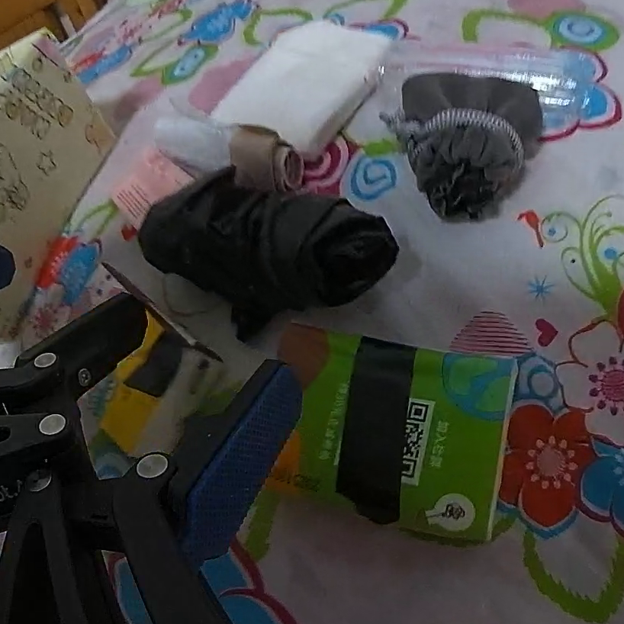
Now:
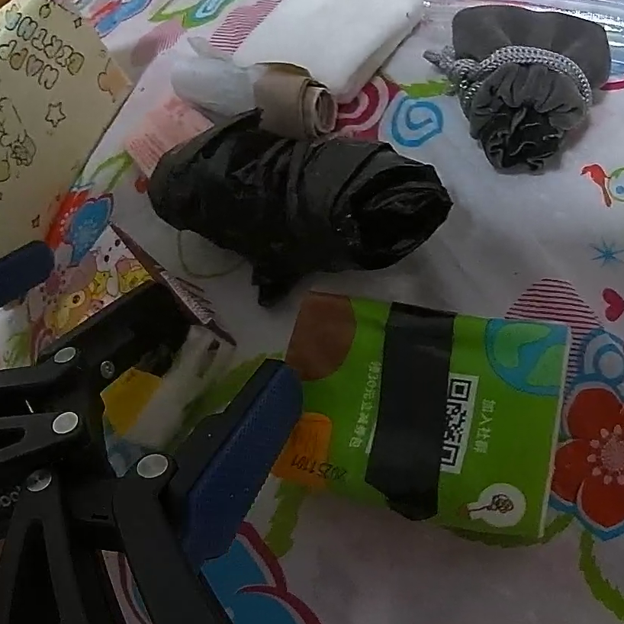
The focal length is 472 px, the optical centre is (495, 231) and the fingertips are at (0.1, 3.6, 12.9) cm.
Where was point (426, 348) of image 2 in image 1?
[388, 374]
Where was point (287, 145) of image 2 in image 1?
[260, 199]
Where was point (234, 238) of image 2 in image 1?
[214, 280]
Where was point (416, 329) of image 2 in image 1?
[379, 358]
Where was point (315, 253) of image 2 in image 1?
[284, 294]
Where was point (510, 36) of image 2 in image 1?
[450, 100]
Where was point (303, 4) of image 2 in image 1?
[272, 70]
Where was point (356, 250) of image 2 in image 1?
[319, 290]
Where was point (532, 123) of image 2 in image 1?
[469, 177]
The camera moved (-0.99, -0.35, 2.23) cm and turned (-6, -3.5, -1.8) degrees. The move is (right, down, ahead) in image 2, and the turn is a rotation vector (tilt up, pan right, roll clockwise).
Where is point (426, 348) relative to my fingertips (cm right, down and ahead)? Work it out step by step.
Match in image 1: (388, 374)
Lens distortion: too large to triangulate
Depth ≈ 11.0 cm
Right of the camera = (x - centre x) * depth / focal length = (426 - 495) * 11.0 / 472 = -1.6 cm
Down from the camera = (y - centre y) * depth / focal length = (348 - 231) * 11.0 / 472 = 2.7 cm
From the fingertips = (right, down, depth) - fingertips = (-1.6, 2.7, 11.0) - (0.1, 3.6, 12.9) = (-1.7, -0.9, -1.9) cm
Between the fingers? maybe
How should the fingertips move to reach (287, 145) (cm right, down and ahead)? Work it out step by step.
Match in image 1: (260, 199)
Lens distortion: too large to triangulate
Depth ≈ 14.6 cm
Right of the camera ≈ -7.0 cm
Down from the camera ≈ -2.9 cm
From the fingertips = (right, down, depth) - fingertips = (-7.0, -2.9, 14.6) - (0.1, 3.6, 12.9) = (-7.1, -6.5, 1.7) cm
Between the fingers? no
